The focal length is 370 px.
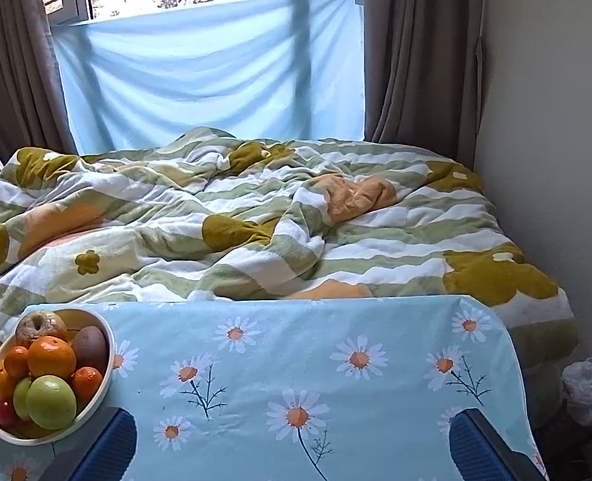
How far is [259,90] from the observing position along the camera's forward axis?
148.4cm

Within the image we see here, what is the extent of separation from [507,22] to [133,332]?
4.370 ft

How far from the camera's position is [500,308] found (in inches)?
22.08

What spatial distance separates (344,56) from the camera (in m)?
1.411

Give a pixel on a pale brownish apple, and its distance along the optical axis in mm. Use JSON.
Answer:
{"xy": [39, 325], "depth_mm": 366}

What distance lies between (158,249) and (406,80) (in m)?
1.068

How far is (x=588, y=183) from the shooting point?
2.269ft

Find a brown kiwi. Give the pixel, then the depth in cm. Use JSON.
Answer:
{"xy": [90, 346], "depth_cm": 36.1}

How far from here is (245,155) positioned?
4.053 ft

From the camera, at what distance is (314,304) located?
46.1 centimetres

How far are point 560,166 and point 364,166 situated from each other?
1.986ft

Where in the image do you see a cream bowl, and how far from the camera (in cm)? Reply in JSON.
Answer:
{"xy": [102, 396], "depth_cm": 31.8}

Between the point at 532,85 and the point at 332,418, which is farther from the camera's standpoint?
the point at 532,85

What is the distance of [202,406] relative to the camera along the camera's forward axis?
0.346 metres

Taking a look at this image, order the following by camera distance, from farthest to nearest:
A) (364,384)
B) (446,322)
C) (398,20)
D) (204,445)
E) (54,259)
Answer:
(398,20) > (54,259) > (446,322) > (364,384) > (204,445)

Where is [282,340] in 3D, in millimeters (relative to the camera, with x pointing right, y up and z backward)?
(-15, -114, -416)

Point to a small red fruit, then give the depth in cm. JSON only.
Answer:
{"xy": [5, 413], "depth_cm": 28.6}

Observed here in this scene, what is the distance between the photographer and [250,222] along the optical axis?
3.026ft

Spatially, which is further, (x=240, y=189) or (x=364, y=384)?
(x=240, y=189)

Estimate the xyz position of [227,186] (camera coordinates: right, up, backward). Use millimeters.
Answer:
(-207, 169, -1127)

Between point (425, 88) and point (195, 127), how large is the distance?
3.165 feet

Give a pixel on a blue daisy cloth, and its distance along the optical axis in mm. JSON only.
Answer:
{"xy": [320, 469], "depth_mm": 289}
